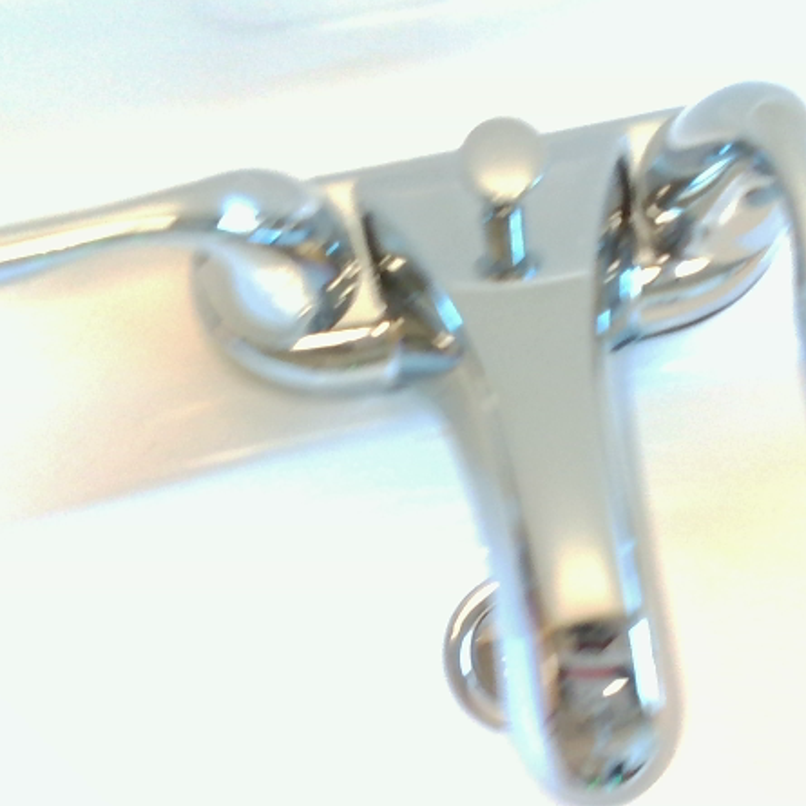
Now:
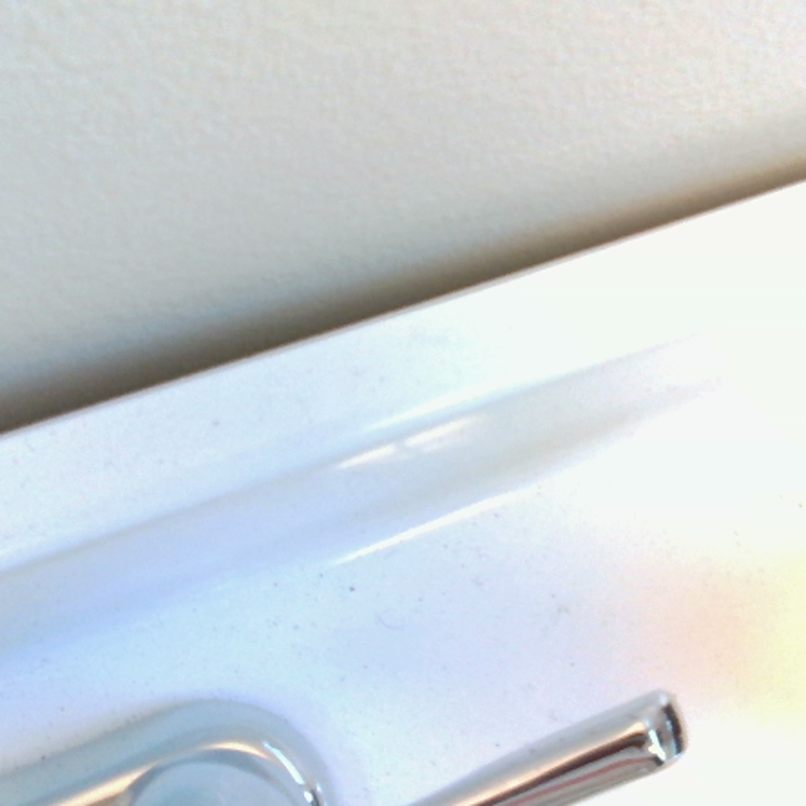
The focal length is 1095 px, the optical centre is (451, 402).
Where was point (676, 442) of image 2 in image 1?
out of view
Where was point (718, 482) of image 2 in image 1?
out of view
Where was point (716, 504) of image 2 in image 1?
out of view
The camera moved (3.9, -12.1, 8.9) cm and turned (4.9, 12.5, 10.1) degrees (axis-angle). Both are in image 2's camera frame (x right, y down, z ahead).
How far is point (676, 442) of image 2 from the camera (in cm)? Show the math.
Same point in image 1: out of view, so can't triangulate
Depth by eye: about 49.9 cm
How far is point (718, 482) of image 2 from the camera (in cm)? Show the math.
Same point in image 1: out of view, so can't triangulate
Depth by eye: about 49.8 cm
